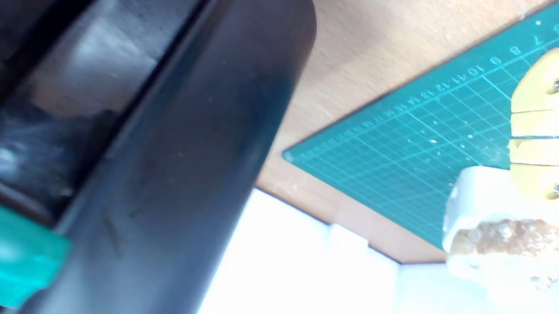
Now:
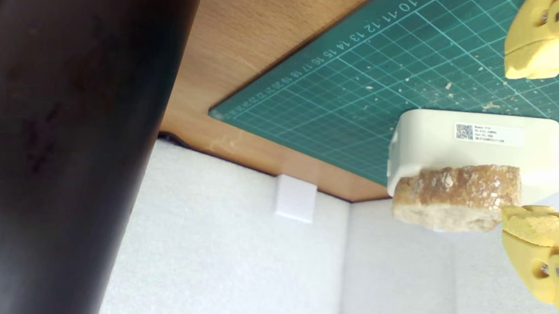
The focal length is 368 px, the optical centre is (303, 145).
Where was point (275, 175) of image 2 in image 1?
[328, 223]
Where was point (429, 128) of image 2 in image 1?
[489, 185]
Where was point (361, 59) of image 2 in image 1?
[428, 114]
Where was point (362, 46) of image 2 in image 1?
[431, 103]
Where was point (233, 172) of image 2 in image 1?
[290, 215]
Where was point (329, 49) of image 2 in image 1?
[401, 103]
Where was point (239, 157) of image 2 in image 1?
[298, 201]
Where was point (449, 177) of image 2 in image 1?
[507, 228]
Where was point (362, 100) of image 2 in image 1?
[425, 153]
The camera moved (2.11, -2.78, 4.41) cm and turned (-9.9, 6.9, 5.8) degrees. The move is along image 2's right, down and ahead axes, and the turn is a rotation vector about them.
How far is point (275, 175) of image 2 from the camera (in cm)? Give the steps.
In image 1: (328, 223)
Lens distortion: small
Corrected for the turn = (328, 223) rotated by (9.9, -6.9, -5.8) degrees = (288, 158)
Parallax in y = 158 - 175 = -17 px
Pixels from centre = 158 - 145 = 13 px
Depth = (focal length * move down - pixels from centre * move ahead) / parallax = (368 * (-2.78) - 13 * 4.41) / (-17) = (-1023.04 - 57.33) / (-17) = -1080.37 / (-17) = 63.6 cm
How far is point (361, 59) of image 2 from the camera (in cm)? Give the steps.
In image 1: (428, 114)
Lens distortion: small
Corrected for the turn = (428, 114) rotated by (9.9, -6.9, -5.8) degrees = (377, 40)
Parallax in y = 40 - 59 = -19 px
Pixels from centre = 40 - 145 = -105 px
Depth = (focal length * move down - pixels from centre * move ahead) / parallax = (368 * (-2.78) - (-105) * 4.41) / (-19) = (-1023.04 - (-463.05)) / (-19) = -559.99 / (-19) = 29.5 cm
